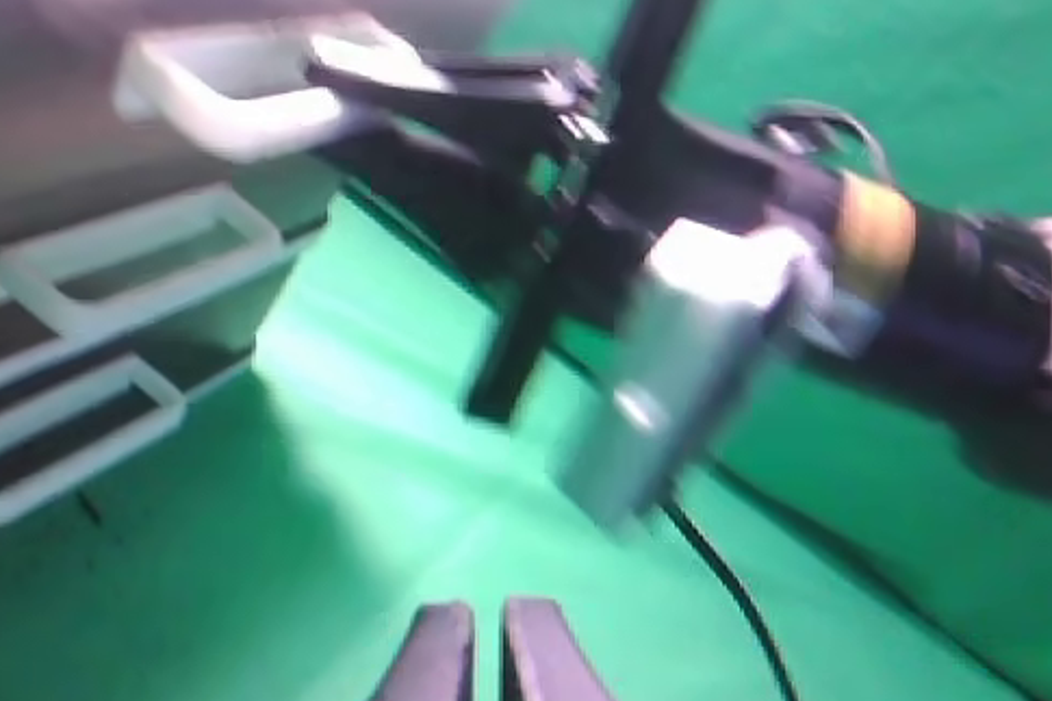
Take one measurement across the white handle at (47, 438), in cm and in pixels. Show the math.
True span: about 3.5 cm
Edge pixels: (30, 400), (71, 489)
Apparent span = sqrt((71 - 30)^2 + (489 - 400)^2) = 98 px
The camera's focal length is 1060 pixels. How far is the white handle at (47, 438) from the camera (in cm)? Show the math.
Depth = focal length * true span / apparent span = 1060 * 3.5 / 98 = 37.9 cm
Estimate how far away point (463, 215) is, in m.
0.322
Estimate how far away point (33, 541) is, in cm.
43.0
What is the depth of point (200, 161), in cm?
35.4
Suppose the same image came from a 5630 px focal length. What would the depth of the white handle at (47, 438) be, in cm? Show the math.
Depth = focal length * true span / apparent span = 5630 * 3.5 / 98 = 201.1 cm
